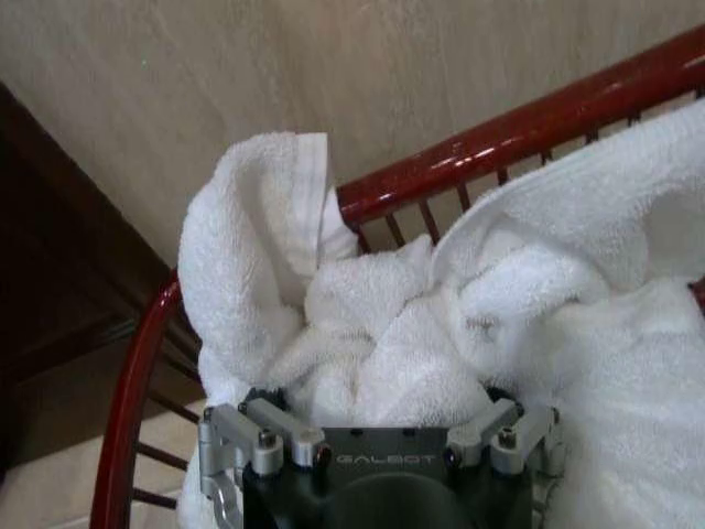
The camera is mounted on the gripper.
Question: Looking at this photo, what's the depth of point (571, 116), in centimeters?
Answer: Roughly 15.5 cm

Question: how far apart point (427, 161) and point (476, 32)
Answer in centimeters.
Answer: Roughly 15.5 cm

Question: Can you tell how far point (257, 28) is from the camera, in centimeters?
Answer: Roughly 27.5 cm

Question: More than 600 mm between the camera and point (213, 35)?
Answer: No

